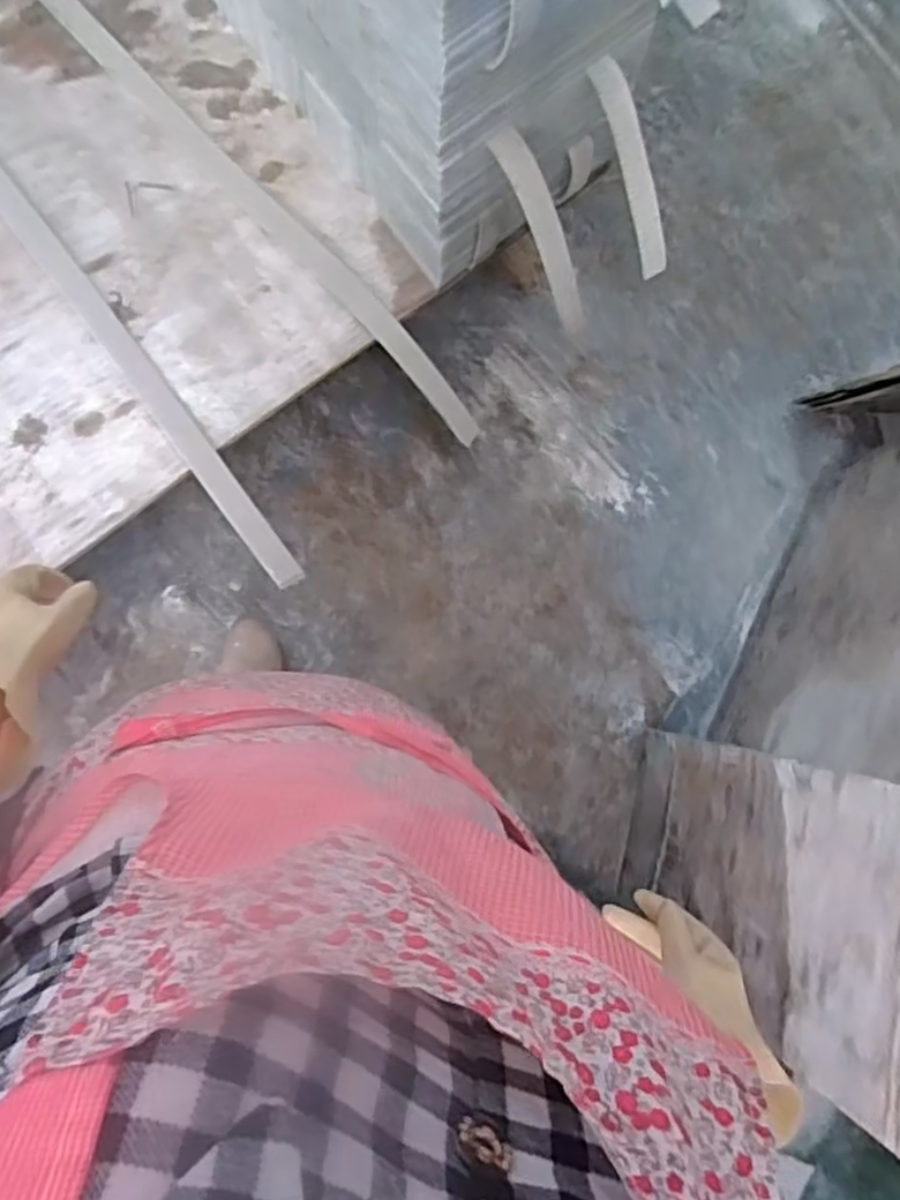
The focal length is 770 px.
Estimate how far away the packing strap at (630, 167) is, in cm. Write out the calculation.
Endpoints: (603, 58), (661, 273)
Real span ≈ 25.4 cm
Span in pixels = √((661 - 603)² + (273 - 58)²) = 223 px
Distance from the camera = focal length × real span / span in pixels = 770 × 25.4 / 223 = 87.7 cm
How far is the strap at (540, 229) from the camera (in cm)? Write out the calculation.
Endpoints: (502, 130), (583, 324)
Real span ≈ 23.8 cm
Span in pixels = √((583 - 502)² + (324 - 130)²) = 210 px
Distance from the camera = focal length × real span / span in pixels = 770 × 23.8 / 210 = 87.3 cm
